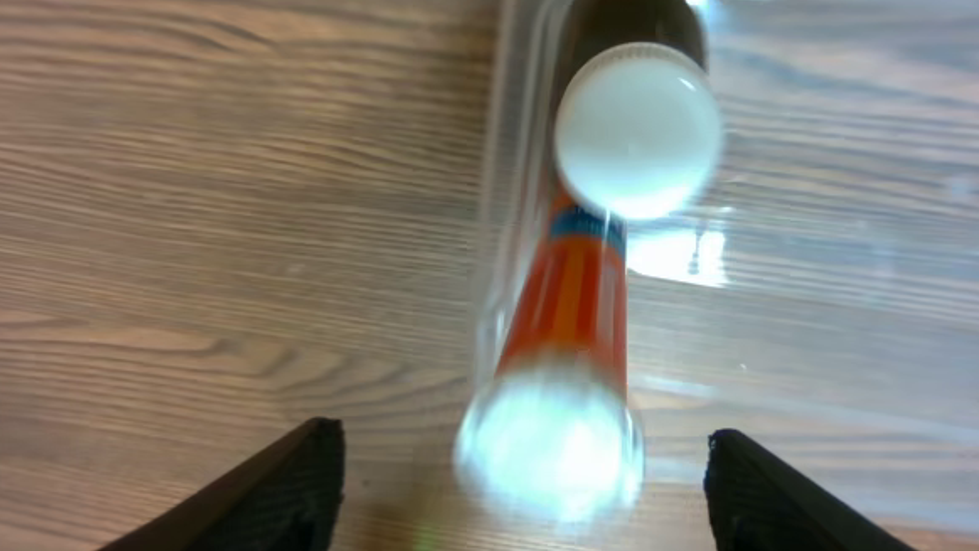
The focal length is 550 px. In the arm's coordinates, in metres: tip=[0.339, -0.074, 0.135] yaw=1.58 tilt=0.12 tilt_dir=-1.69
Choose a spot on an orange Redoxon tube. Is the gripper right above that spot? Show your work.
Orange Redoxon tube: pixel (567, 324)
Spot straight below the gripper: (519, 440)
Offset right in the image ≈ 0.007 m
Offset up in the image ≈ 0.013 m
Image right, in the arm's axes = (cos(yaw), sin(yaw)) = (cos(1.58), sin(1.58)) = (-0.009, 1.000)
Image up, in the arm's axes = (-sin(yaw), cos(yaw)) = (-1.000, -0.009)
Move = offset right * image right + offset up * image up = 0.007 * (-0.009, 1.000) + 0.013 * (-1.000, -0.009) = (-0.013, 0.007) m
Target = tip + move = (0.339, -0.074) + (-0.013, 0.007) = (0.326, -0.067) m
Distance to move = sqrt((-0.013)^2 + 0.007^2) = 0.015 m
Lined up (within 0.02 m)? 0.015 < 0.02, so yes
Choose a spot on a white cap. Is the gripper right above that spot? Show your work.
White cap: pixel (639, 128)
Spot straight below the gripper: (519, 440)
Offset right in the image ≈ 0.017 m
Offset up in the image ≈ 0.052 m
Image right, in the arm's axes = (cos(yaw), sin(yaw)) = (cos(1.58), sin(1.58)) = (-0.009, 1.000)
Image up, in the arm's axes = (-sin(yaw), cos(yaw)) = (-1.000, -0.009)
Move = offset right * image right + offset up * image up = 0.017 * (-0.009, 1.000) + 0.052 * (-1.000, -0.009) = (-0.052, 0.017) m
Target = tip + move = (0.339, -0.074) + (-0.052, 0.017) = (0.287, -0.057) m
Distance to move = sqrt((-0.052)^2 + 0.017^2) = 0.055 m
Lined up (within 0.02 m)? 0.055 >= 0.02, so no
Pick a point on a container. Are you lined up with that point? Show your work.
Container: pixel (845, 287)
Spot straight below the gripper: (519, 440)
Offset right in the image ≈ 0.119 m
Offset up in the image ≈ -0.036 m, after correcting for the viewing angle (in raw pixels, the point is above the landing spot)
Image right, in the arm's axes = (cos(yaw), sin(yaw)) = (cos(1.58), sin(1.58)) = (-0.009, 1.000)
Image up, in the arm's axes = (-sin(yaw), cos(yaw)) = (-1.000, -0.009)
Move = offset right * image right + offset up * image up = 0.119 * (-0.009, 1.000) + (-0.036) * (-1.000, -0.009) = (0.035, 0.119) m
Target = tip + move = (0.339, -0.074) + (0.035, 0.119) = (0.374, 0.045) m
Distance to move = sqrt(0.035^2 + 0.119^2) = 0.124 m
Lined up (within 0.02 m)? 0.124 >= 0.02, so no
